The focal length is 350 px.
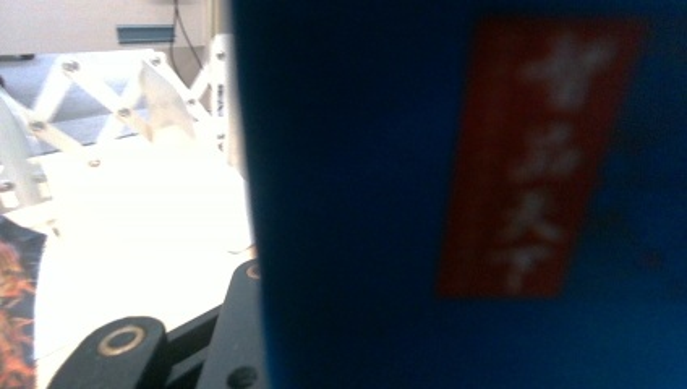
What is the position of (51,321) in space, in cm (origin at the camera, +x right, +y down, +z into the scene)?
(-22.7, 9.8, 26.9)

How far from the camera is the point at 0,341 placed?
22.7 cm

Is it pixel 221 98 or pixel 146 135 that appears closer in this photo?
pixel 146 135

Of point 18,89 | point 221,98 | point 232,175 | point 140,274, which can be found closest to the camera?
point 140,274

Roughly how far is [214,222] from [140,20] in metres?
1.356

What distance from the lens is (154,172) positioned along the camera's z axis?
43.0cm

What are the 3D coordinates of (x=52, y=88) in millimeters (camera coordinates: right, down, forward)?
(-245, -89, 292)

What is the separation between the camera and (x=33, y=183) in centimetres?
31.1

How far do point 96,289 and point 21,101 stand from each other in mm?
1700

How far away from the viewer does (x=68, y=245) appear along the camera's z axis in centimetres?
32.6

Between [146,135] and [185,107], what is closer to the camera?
[185,107]

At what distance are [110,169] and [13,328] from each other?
219 millimetres

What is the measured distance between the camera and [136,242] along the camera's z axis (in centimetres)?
34.5

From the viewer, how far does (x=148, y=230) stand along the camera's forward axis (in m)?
0.360

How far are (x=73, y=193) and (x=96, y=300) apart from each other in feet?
0.490

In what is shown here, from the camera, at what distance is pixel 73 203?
0.365m

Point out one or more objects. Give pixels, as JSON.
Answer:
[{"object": "blue book", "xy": [452, 195]}]

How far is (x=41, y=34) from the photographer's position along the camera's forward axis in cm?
117.2
